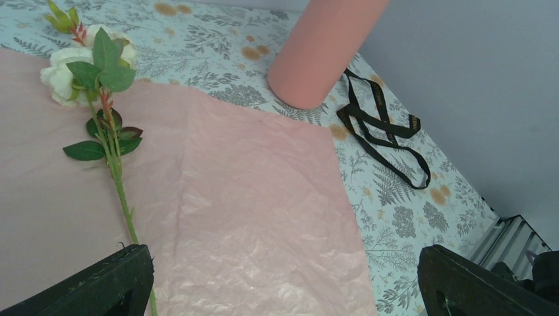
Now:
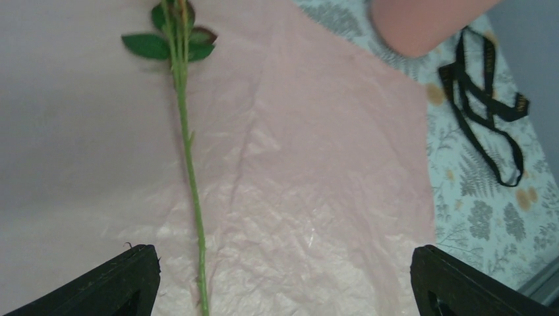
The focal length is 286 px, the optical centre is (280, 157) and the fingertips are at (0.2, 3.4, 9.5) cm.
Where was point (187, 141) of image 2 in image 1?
[128, 216]
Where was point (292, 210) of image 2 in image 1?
[229, 251]
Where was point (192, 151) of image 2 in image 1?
[134, 223]
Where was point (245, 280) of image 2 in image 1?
out of view
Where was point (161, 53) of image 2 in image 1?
[98, 154]
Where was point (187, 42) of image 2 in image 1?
[117, 140]
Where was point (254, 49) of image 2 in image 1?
[175, 133]
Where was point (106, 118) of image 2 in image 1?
[56, 213]
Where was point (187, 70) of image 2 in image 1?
[121, 161]
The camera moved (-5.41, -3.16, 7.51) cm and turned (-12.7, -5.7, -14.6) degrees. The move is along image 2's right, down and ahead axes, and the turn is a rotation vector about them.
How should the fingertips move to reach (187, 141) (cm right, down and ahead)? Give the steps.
Match in image 1: (128, 216)
Lens distortion: small, but there's too little parallax to triangulate reliably
Estimated depth: about 24.6 cm
Right of the camera = (x - centre x) * depth / focal length = (187 - 280) * 24.6 / 286 = -8.0 cm
Down from the camera = (y - centre y) * depth / focal length = (141 - 157) * 24.6 / 286 = -1.4 cm
From the fingertips = (right, down, depth) - fingertips = (-8.0, -1.4, 24.6) - (0.2, 3.4, 9.5) = (-8.2, -4.8, 15.1) cm
Is that point where the fingertips would close? no
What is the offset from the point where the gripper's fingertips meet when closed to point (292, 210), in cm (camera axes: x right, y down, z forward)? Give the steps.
Match in image 1: (229, 251)
Lens distortion: small
Without the rotation = (229, 251) rotated by (12.7, 5.7, 14.6) degrees = (246, 173)
Parallax in x = 246 - 292 = -46 px
Pixels from centre = 246 - 280 = -34 px
Depth = (focal length * move right - pixels from centre * move ahead) / parallax = (286 * (-5.41) - (-34) * 7.51) / (-46) = (-1547.26 - (-255.34)) / (-46) = -1291.92 / (-46) = 28.1 cm
Right of the camera = (x - centre x) * depth / focal length = (292 - 280) * 28.1 / 286 = 1.2 cm
Down from the camera = (y - centre y) * depth / focal length = (210 - 157) * 28.1 / 286 = 5.2 cm
From the fingertips = (right, down, depth) - fingertips = (1.2, 5.2, 28.1) - (0.2, 3.4, 9.5) = (1.0, 1.8, 18.6) cm
Is that point where the fingertips would close? no
